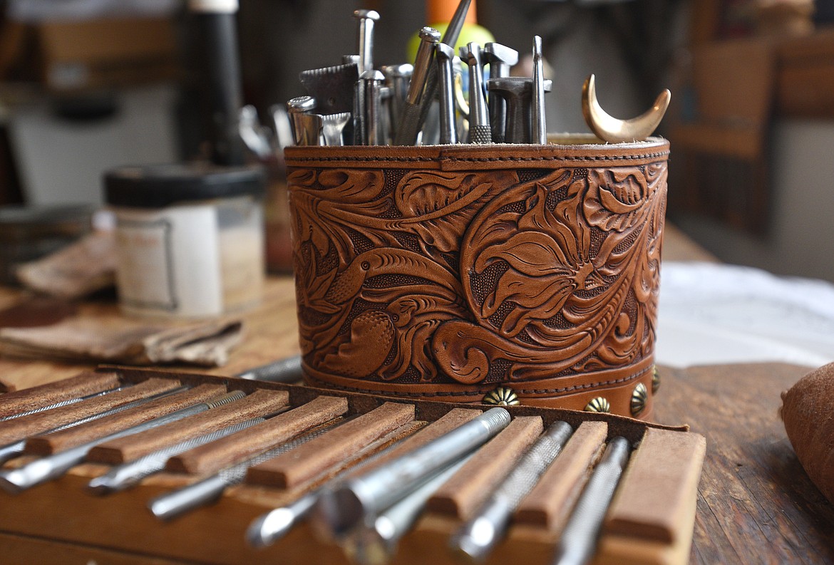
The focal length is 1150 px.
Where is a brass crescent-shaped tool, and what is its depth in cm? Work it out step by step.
Position in the image: (619, 126)
Endpoints: (582, 112), (660, 122)
Apparent span = √((660 - 582)² + (122 - 112)²) = 79 px
Actual span ≈ 3.3 cm
Depth = focal length × actual span / apparent span = 1150 × 3.3 / 79 = 48.0 cm
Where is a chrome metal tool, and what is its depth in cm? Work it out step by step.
Position in the image: (403, 474)
Endpoints: (319, 522), (508, 412)
Apparent span = √((508 - 319)² + (522 - 412)²) = 219 px
Actual span ≈ 6.9 cm
Depth = focal length × actual span / apparent span = 1150 × 6.9 / 219 = 36.2 cm
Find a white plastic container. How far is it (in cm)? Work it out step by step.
Position in the image: (187, 239)
Endpoints: (124, 167), (248, 308)
Apparent span = √((248 - 124)² + (308 - 167)²) = 188 px
Actual span ≈ 11.4 cm
Depth = focal length × actual span / apparent span = 1150 × 11.4 / 188 = 69.7 cm
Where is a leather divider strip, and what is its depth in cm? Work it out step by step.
Position in the image: (189, 427)
Endpoints: (88, 460), (289, 395)
Apparent span = √((289 - 88)² + (460 - 395)²) = 211 px
Actual span ≈ 7.8 cm
Depth = focal length × actual span / apparent span = 1150 × 7.8 / 211 = 42.5 cm
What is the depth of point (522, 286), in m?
0.458
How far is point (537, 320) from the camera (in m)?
0.464
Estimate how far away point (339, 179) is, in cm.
46.5
